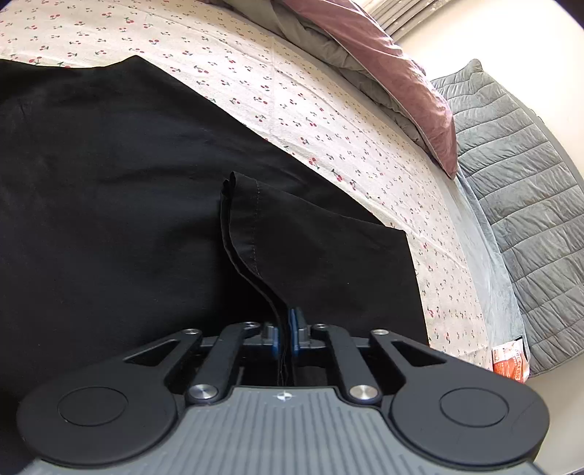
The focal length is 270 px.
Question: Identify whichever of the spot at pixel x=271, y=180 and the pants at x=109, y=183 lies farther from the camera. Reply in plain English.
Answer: The spot at pixel x=271, y=180 is farther.

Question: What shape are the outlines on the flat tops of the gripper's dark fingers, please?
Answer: Oval

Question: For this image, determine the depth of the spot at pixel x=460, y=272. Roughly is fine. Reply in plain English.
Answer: Close to 49 cm.

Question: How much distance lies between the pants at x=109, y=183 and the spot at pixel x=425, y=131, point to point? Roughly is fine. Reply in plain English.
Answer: Somewhere around 90 cm.

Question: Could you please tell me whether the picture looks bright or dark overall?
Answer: The picture looks bright overall, with soft and even lighting.

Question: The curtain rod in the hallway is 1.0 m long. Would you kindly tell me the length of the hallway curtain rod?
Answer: The hallway curtain rod is 1.0 m long.

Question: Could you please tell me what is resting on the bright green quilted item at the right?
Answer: The quilted item at the right is actually grey rather than green, and nothing appears to be resting on it.

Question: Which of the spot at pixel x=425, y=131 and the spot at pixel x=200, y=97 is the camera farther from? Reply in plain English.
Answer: The farther one is the spot at pixel x=425, y=131.

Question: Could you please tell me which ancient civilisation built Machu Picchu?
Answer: Machu Picchu was built by the Inca civilisation in the fifteenth century.

